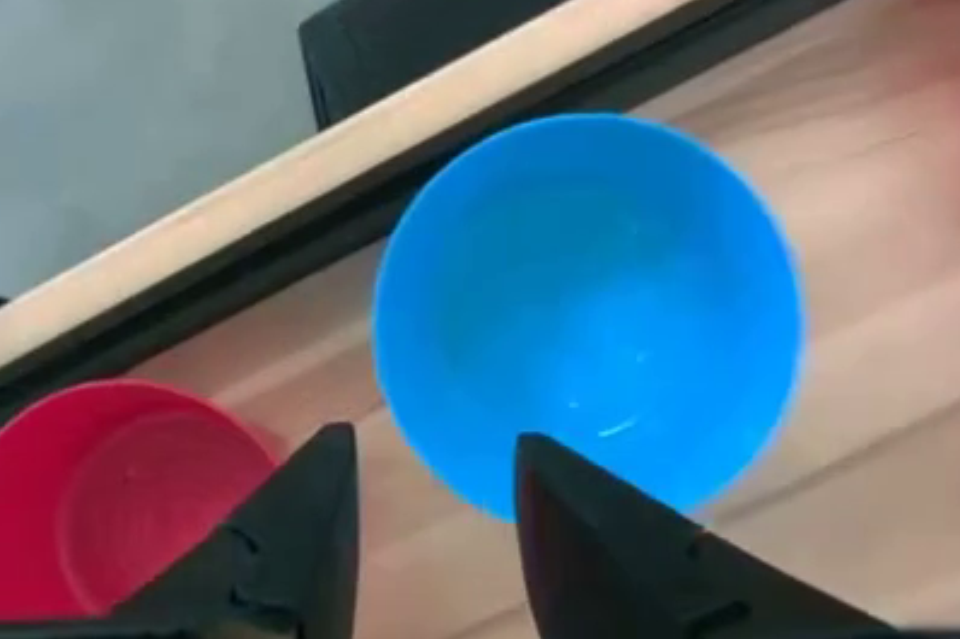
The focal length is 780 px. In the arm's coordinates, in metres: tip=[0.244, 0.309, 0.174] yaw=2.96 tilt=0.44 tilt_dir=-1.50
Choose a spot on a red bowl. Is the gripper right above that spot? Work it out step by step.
Red bowl: at (116, 488)
Going straight down, the gripper lands at: (459, 423)
Offset right in the picture ~ -0.125 m
Offset up in the picture ~ -0.025 m
Picture right, in the arm's axes = (cos(yaw), sin(yaw)) = (cos(2.96), sin(2.96)) = (-0.984, 0.181)
Picture up, in the arm's axes = (-sin(yaw), cos(yaw)) = (-0.181, -0.984)
Move = offset right * picture right + offset up * picture up = -0.125 * (-0.984, 0.181) + (-0.025) * (-0.181, -0.984) = (0.128, 0.002) m
Target = tip + move = (0.244, 0.309) + (0.128, 0.002) = (0.372, 0.311) m
Distance to move = sqrt(0.128**2 + 0.002**2) = 0.128 m
Lined up (within 0.02 m)? 0.128 >= 0.02, so no
